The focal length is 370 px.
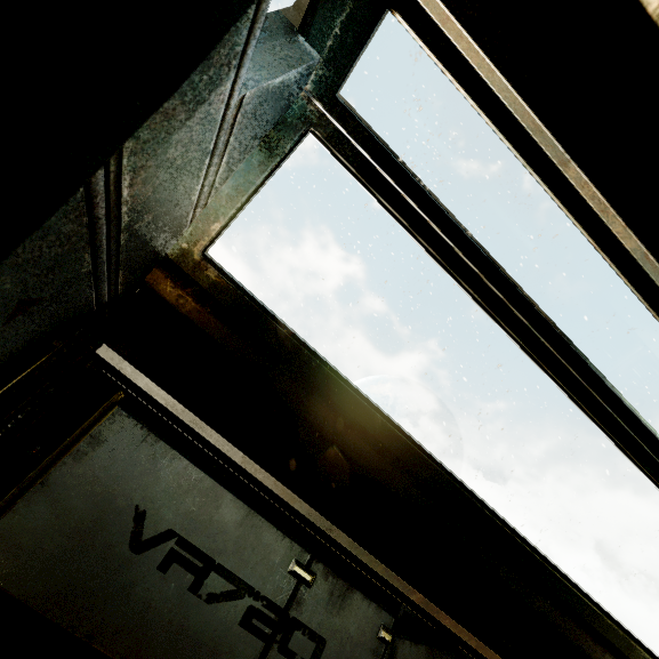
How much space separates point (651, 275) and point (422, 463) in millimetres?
1054

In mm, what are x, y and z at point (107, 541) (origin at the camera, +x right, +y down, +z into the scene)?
(-764, 733, 1317)

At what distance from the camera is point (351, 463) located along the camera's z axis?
1.57 m

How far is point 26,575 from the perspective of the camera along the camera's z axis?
1201 millimetres

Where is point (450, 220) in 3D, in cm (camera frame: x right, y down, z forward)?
(43, -39, 127)

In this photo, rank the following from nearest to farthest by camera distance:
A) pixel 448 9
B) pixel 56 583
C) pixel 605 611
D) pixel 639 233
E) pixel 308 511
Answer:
pixel 448 9
pixel 639 233
pixel 56 583
pixel 308 511
pixel 605 611

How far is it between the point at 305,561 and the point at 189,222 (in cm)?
146

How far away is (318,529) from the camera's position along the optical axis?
1653 millimetres

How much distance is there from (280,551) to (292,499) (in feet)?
0.66

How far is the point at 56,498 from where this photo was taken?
129 cm

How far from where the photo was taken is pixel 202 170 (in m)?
1.05

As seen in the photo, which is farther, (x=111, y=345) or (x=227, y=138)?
(x=111, y=345)

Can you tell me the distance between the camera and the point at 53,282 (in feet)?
2.85

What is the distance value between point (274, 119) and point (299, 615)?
6.20 ft

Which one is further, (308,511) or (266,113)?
(308,511)

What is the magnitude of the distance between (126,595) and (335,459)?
0.84 m

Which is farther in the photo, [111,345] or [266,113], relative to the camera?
[111,345]

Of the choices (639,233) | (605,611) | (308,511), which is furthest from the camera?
(605,611)

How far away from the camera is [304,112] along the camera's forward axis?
4.03 ft

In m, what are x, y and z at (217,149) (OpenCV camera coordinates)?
(-0.31, -0.51, 1.02)

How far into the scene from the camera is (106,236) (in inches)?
35.6

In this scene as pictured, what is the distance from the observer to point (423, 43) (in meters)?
0.95

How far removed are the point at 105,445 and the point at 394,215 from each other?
1.37 meters
